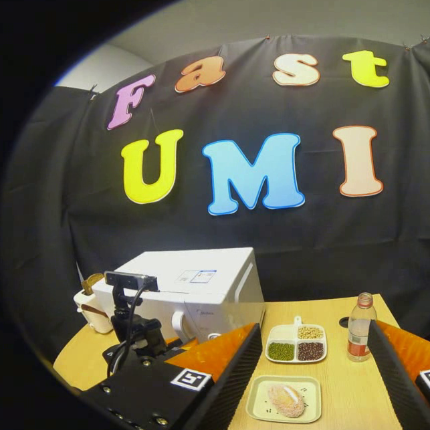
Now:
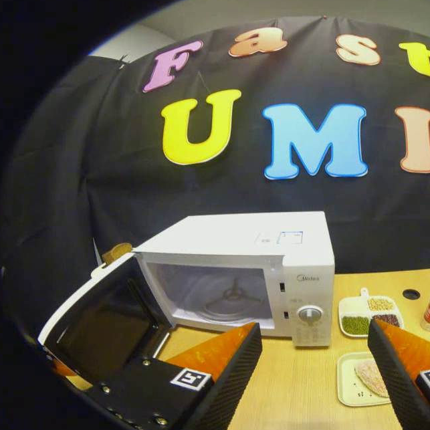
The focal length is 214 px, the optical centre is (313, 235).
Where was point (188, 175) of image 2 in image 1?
[148, 211]
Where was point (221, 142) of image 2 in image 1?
[168, 182]
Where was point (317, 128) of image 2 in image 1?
[252, 162]
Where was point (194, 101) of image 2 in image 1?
[146, 142]
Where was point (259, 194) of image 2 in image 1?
[207, 229]
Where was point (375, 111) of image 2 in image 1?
[312, 135]
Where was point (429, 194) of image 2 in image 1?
[374, 217]
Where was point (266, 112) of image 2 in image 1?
[205, 150]
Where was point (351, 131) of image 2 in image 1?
[285, 161]
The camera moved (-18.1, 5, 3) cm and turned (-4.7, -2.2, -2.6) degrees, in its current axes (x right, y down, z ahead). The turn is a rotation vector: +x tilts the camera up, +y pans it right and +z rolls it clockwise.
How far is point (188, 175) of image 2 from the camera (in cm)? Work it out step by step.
Match in image 1: (148, 211)
Lens distortion: too large to triangulate
Depth: about 62.3 cm
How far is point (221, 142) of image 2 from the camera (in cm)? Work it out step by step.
Match in image 1: (168, 182)
Lens distortion: too large to triangulate
Depth: about 59.6 cm
